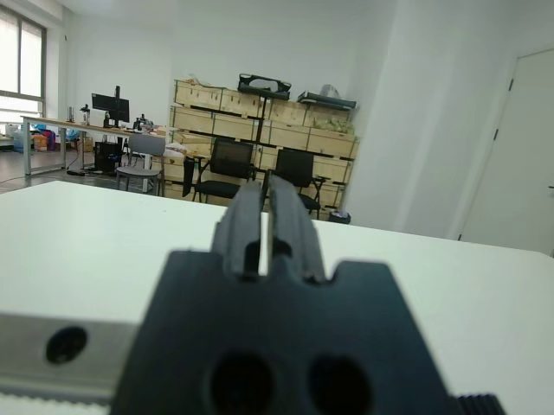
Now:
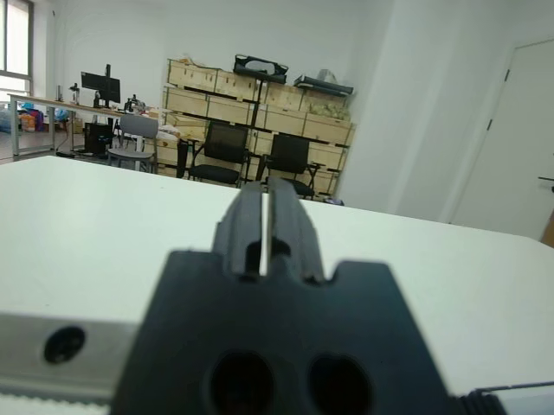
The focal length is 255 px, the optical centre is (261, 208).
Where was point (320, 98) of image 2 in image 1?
[324, 112]
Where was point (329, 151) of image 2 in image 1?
[334, 164]
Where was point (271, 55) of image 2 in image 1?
[274, 74]
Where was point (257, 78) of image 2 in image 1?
[261, 95]
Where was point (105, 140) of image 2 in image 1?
[114, 158]
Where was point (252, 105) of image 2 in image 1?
[256, 122]
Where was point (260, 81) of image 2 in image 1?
[264, 98]
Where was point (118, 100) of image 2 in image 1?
[127, 120]
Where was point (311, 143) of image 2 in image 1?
[315, 157]
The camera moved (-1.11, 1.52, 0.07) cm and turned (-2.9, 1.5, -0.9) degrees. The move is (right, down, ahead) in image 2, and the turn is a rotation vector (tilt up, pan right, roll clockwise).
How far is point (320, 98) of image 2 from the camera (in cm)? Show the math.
Match in image 1: (324, 112)
Lens distortion: small
Corrected for the turn = (324, 112) rotated by (2.9, -1.5, 0.9) degrees = (320, 99)
Disparity in y = 99 - 98 = 1 px, too small to triangulate
Estimated depth: about 286.7 cm
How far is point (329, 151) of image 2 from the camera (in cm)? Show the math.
Match in image 1: (334, 164)
Lens distortion: small
Corrected for the turn = (334, 164) rotated by (2.9, -1.5, 0.9) degrees = (328, 152)
Disparity in x = 328 - 329 = -1 px, too small to triangulate
Estimated depth: about 288.1 cm
